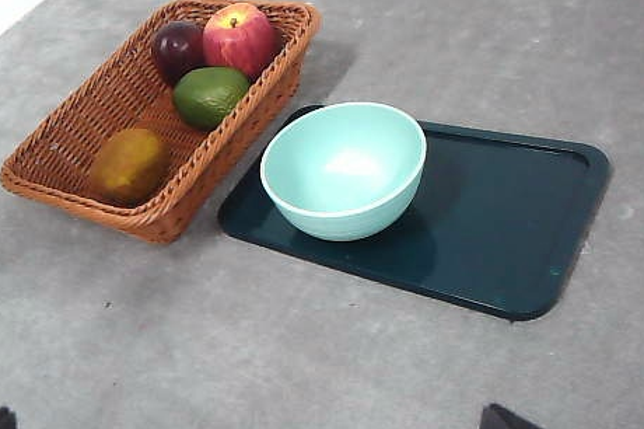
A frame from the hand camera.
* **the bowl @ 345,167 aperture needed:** 11.6 cm.
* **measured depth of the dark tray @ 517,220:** 44.6 cm.
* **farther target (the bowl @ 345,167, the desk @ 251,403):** The bowl.
